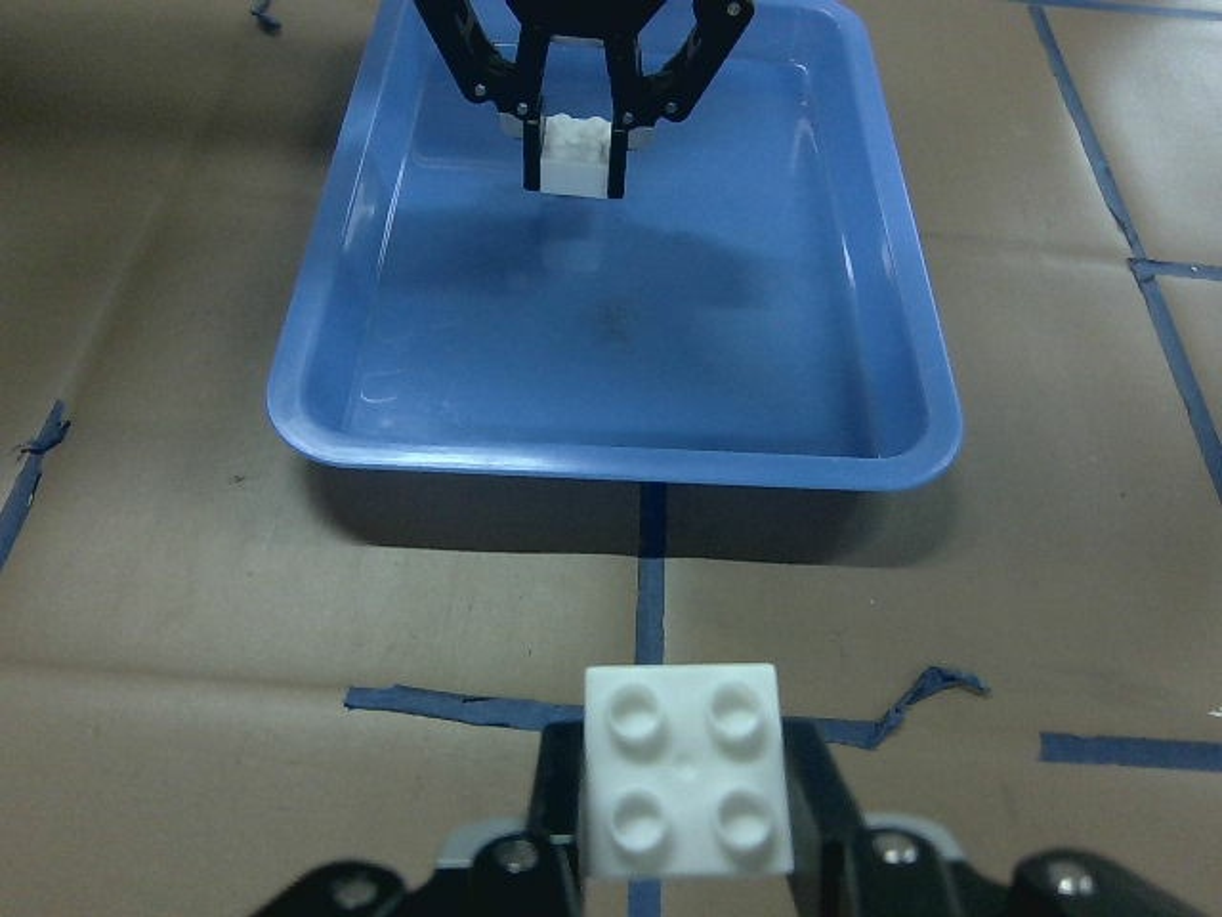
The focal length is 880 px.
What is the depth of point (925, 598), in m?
0.33
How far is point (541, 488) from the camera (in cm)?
34.8
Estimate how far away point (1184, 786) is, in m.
0.30
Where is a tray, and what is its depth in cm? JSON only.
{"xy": [722, 325], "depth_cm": 40.0}
